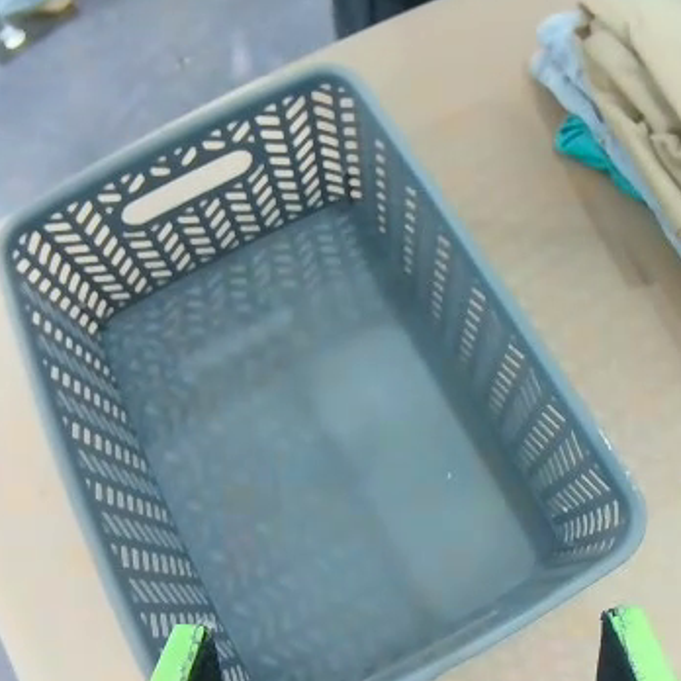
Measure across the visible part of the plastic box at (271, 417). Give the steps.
Physical span ≈ 22.2 cm
Edge pixels: (80, 524), (501, 290)
Span in pixels = √((501 - 80)² + (524 - 290)²) = 482 px
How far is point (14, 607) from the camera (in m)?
0.404
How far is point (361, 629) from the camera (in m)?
0.391
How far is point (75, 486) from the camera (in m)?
0.304
